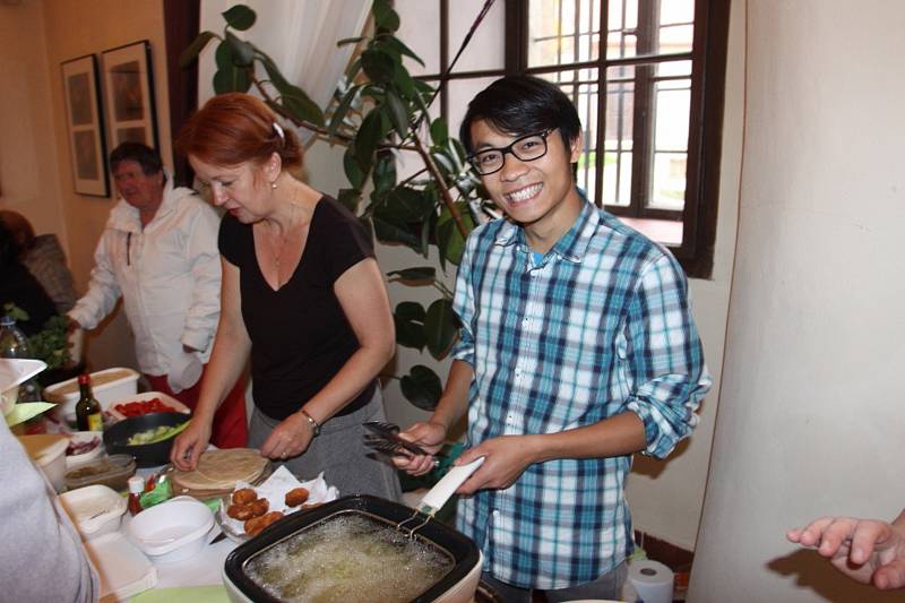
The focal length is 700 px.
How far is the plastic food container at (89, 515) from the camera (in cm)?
131.8
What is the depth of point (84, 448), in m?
1.620
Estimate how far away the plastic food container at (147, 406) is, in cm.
193.2
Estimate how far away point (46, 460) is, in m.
1.320
